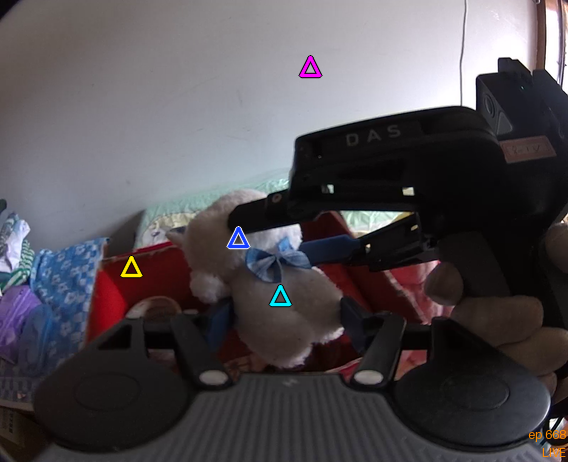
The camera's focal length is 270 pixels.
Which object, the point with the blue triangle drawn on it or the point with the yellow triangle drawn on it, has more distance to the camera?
The point with the yellow triangle drawn on it is deeper.
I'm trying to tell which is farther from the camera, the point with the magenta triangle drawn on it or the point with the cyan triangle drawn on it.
That would be the point with the magenta triangle drawn on it.
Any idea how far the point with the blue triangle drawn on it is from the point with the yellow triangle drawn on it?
Somewhere around 21.8 cm.
